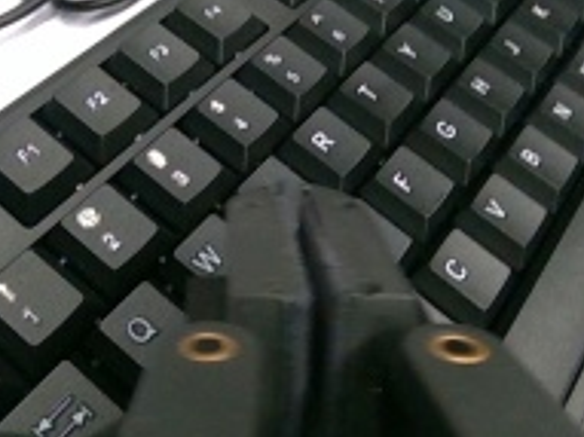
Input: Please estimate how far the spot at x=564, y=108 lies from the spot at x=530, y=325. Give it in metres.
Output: around 0.061 m
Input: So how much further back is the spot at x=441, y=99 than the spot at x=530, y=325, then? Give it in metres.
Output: around 0.022 m
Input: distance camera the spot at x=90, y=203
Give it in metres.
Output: around 0.123 m
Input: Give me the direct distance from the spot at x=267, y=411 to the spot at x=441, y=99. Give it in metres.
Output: around 0.108 m
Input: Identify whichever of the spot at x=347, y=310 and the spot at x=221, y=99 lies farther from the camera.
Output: the spot at x=221, y=99
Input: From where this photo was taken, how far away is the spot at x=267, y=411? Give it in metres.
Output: around 0.068 m
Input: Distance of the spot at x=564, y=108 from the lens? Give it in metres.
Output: around 0.168 m
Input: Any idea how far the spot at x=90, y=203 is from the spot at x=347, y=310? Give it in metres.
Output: around 0.065 m
